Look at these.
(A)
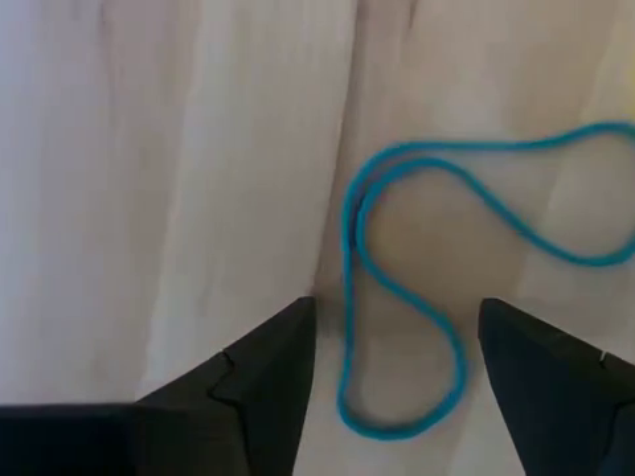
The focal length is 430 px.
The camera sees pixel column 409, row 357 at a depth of 112 mm.
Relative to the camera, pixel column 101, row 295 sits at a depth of 110 mm.
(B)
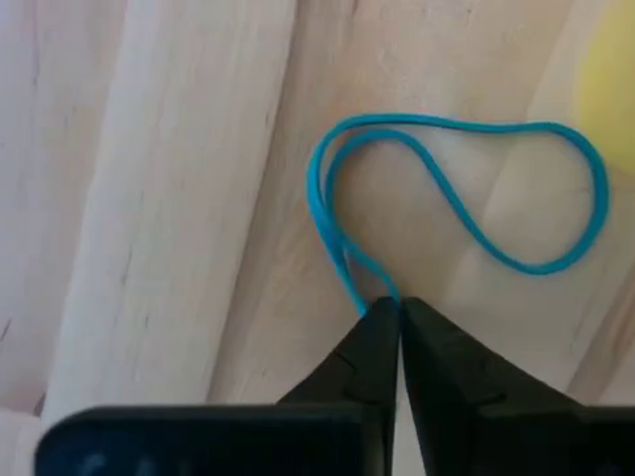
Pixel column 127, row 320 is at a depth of 105 mm.
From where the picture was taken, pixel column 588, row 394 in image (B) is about 108 mm away.
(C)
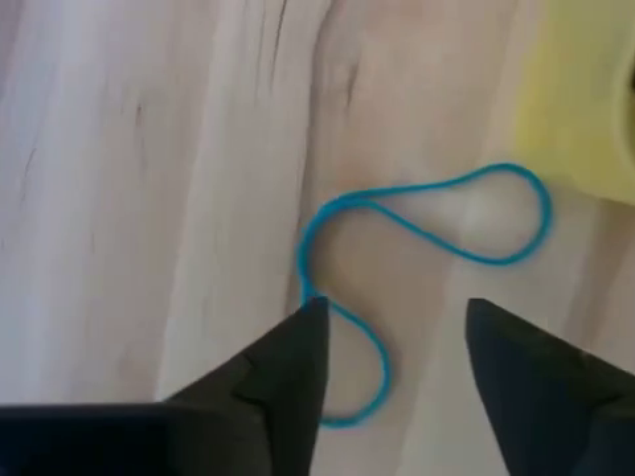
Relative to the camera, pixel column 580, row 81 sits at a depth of 126 mm.
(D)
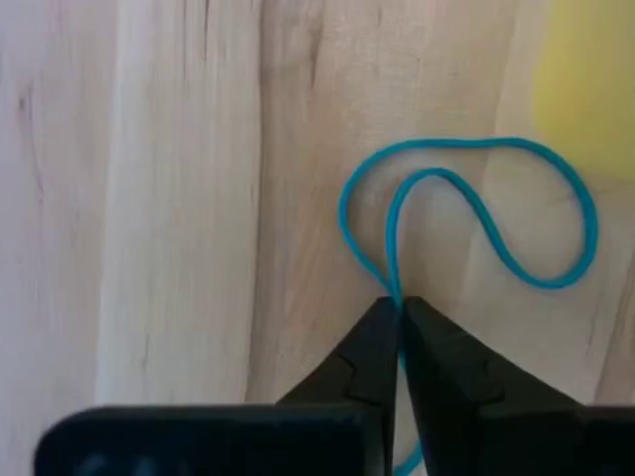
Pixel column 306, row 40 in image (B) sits 86 mm from the camera.
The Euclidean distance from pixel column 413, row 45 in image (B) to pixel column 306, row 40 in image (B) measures 22 mm.
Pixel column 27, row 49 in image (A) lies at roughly 96 mm from the camera.
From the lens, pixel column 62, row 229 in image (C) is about 145 mm away.
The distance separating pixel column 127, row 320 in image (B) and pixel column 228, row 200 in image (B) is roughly 38 mm.
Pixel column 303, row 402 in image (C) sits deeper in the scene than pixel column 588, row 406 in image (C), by 22 mm.
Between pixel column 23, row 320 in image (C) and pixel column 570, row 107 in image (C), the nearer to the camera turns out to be pixel column 570, row 107 in image (C).
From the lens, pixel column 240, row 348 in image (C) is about 146 mm away.
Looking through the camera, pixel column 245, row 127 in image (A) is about 98 mm away.
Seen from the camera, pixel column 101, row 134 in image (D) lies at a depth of 87 mm.
